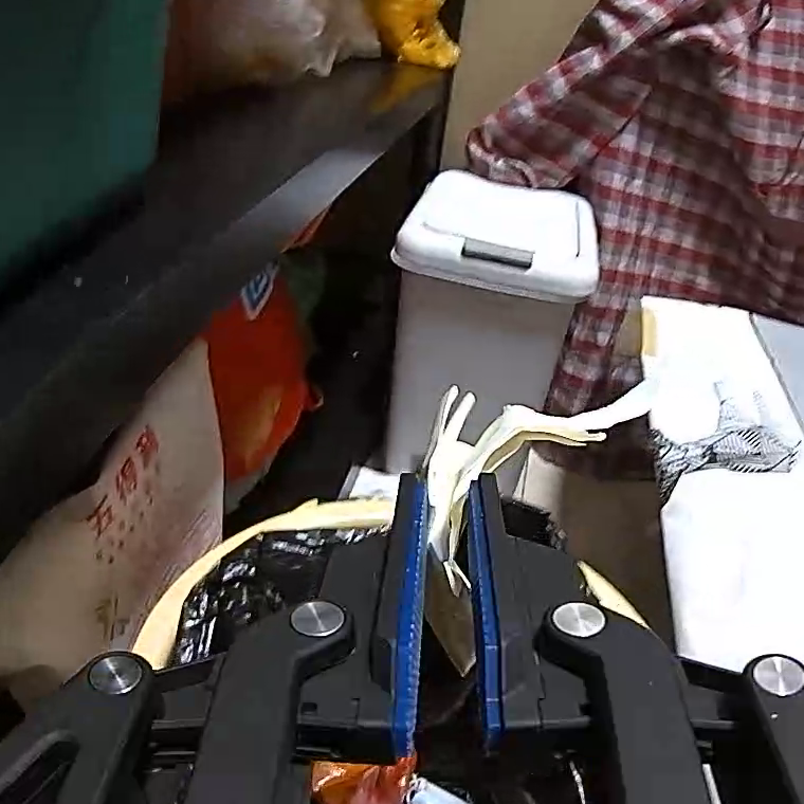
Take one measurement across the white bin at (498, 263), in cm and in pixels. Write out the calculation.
Real span ≈ 16.3 cm
Edges: (398, 320), (567, 326)
Span in pixels = √((567 − 398)² + (326 − 320)²) = 169 px
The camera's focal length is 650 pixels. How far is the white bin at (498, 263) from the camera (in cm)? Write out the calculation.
Depth = focal length × real span ÷ span in pixels = 650 × 16.3 ÷ 169 = 62.7 cm
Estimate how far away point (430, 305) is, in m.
0.62
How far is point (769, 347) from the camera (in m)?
0.58
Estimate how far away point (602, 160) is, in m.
0.73
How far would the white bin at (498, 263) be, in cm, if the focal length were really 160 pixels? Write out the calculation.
Depth = focal length × real span ÷ span in pixels = 160 × 16.3 ÷ 169 = 15.4 cm
